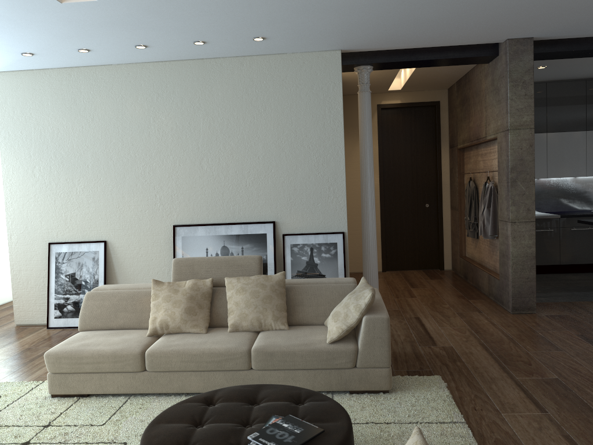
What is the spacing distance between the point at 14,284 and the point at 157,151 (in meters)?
2.38

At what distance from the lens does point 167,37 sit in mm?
4914

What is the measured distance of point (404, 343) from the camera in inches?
191

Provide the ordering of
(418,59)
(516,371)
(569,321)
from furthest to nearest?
(418,59), (569,321), (516,371)

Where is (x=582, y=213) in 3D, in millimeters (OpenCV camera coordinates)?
(4413, -138, 7914)

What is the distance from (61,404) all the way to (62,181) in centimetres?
307

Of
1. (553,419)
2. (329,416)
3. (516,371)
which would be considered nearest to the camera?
(329,416)

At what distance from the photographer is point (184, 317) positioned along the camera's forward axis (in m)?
4.07

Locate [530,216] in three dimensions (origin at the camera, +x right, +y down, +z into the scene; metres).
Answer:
(2.56, -0.07, 5.62)

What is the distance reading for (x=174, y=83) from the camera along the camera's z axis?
581 centimetres

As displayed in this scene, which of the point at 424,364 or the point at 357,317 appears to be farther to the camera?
the point at 424,364

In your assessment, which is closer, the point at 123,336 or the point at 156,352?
the point at 156,352

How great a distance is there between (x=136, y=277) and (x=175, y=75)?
2.37 meters

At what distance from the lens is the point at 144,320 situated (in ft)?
14.1

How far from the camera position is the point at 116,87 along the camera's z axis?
19.2 ft

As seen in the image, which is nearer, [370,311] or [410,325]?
[370,311]

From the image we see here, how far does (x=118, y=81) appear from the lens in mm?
5860

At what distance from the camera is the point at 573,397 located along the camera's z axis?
11.6ft

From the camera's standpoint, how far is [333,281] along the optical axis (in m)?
4.41

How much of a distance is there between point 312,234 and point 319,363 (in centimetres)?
231

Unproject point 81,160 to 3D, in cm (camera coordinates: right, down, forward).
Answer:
(-249, -72, 596)

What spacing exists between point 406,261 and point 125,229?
4.80m

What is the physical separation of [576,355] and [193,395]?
317cm
